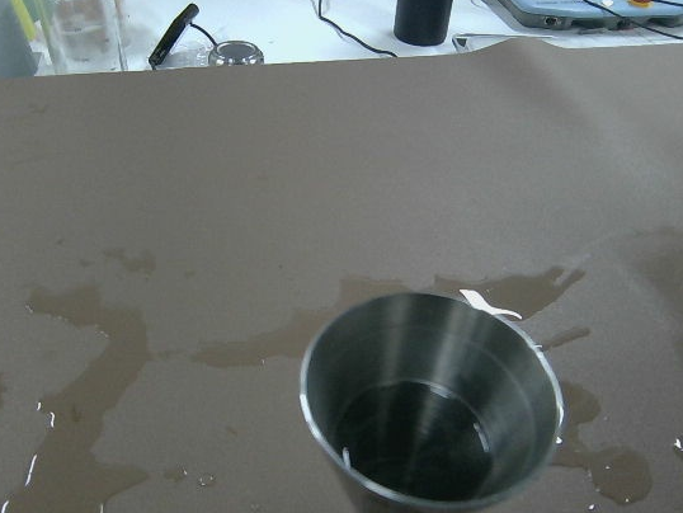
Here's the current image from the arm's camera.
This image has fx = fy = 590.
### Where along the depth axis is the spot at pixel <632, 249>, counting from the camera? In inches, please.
13 inches.

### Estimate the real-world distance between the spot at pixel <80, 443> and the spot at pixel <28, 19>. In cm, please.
45 centimeters.

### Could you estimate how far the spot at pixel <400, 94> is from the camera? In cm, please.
45 centimeters.

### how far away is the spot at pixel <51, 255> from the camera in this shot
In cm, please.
29 centimeters.

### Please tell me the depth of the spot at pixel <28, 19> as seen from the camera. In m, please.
0.52 meters.

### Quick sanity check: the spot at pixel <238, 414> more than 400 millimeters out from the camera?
No.

